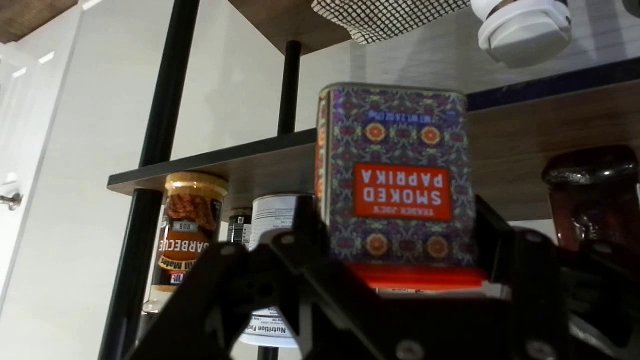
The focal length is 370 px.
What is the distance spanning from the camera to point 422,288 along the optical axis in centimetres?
12.3

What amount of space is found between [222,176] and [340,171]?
0.22 m

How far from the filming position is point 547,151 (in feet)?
0.82

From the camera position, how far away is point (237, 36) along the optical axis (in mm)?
1035

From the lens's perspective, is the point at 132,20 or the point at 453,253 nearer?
the point at 453,253

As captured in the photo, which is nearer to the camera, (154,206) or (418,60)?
(154,206)

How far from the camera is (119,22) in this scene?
4.518ft

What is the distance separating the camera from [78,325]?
952 millimetres

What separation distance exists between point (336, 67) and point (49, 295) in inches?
40.03

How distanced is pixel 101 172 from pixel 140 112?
0.707 ft

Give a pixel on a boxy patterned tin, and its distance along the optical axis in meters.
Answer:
(402, 200), 0.130 meters

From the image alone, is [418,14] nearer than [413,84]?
Yes

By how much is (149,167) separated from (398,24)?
47.4cm

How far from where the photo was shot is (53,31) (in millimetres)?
1637

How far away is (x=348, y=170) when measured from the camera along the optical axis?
13.1 cm

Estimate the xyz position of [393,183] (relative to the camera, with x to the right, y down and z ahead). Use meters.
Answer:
(0.026, 0.001, 0.131)

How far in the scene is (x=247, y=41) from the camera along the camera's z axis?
1.01 m

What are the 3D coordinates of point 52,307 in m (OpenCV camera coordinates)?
(-0.752, 0.353, 1.022)
